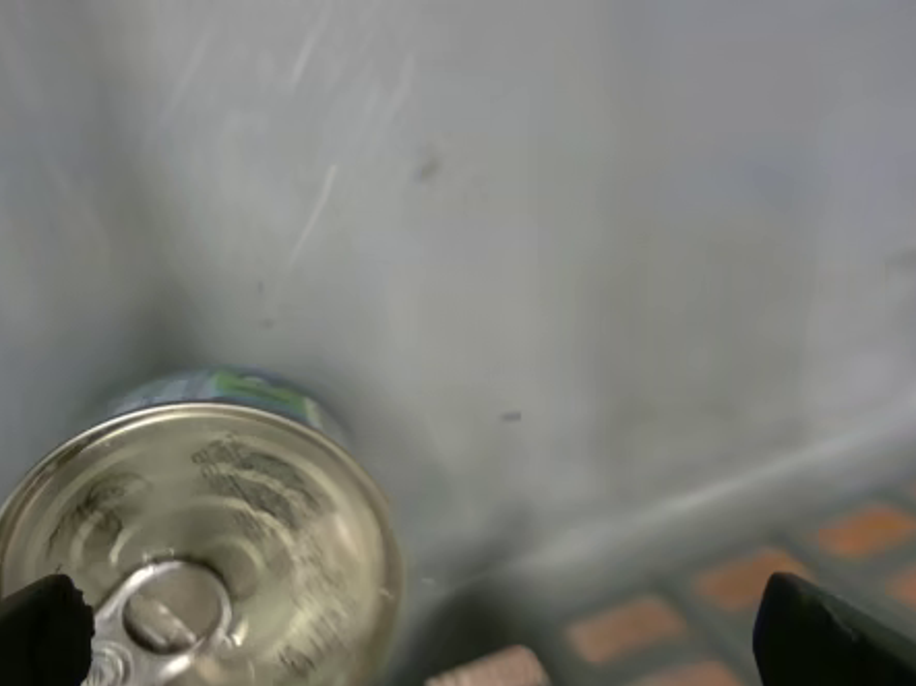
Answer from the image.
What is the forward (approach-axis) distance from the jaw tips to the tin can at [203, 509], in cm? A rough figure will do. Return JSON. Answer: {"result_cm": 3}
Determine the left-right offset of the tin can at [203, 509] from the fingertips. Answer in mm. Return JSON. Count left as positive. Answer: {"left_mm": 40}
